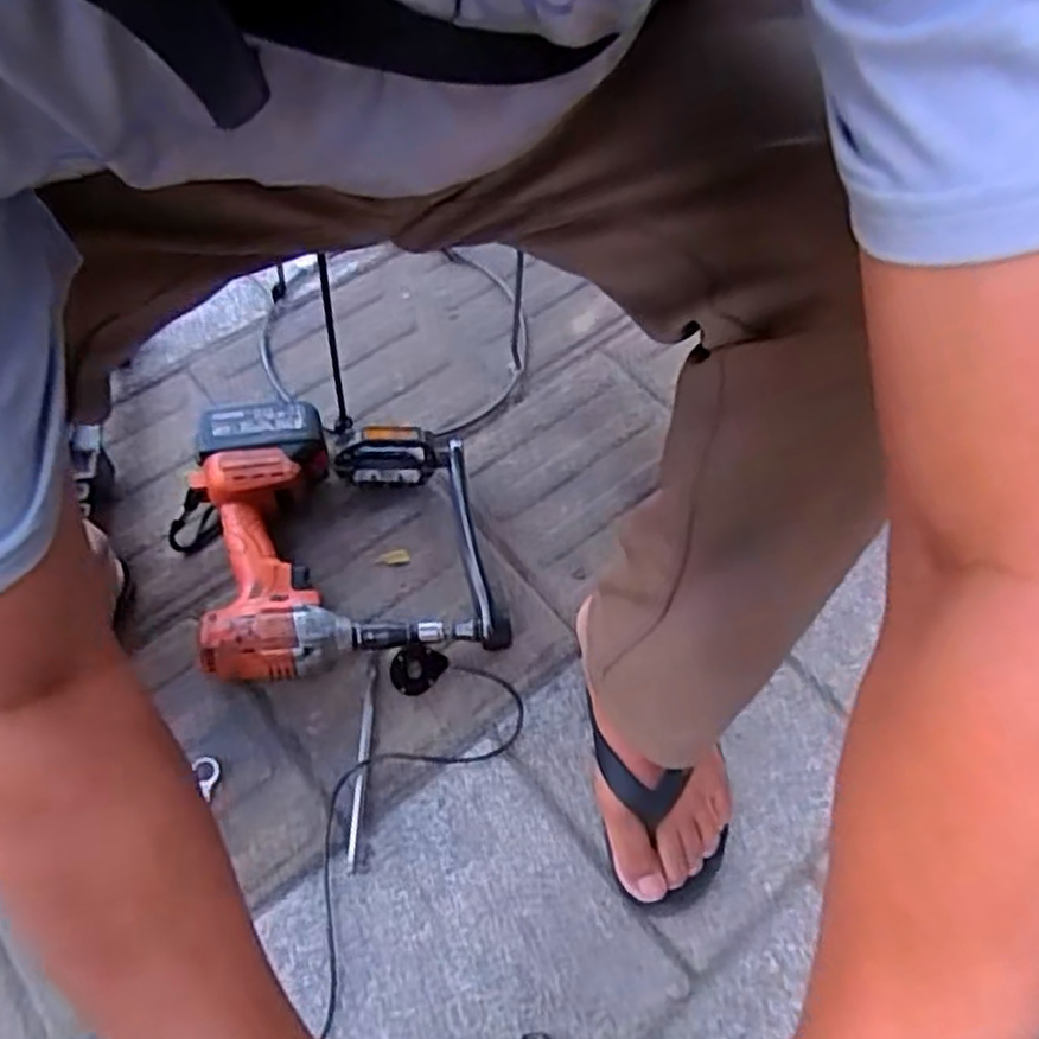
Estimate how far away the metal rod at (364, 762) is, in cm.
71.7
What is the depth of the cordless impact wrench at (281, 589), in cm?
77.4
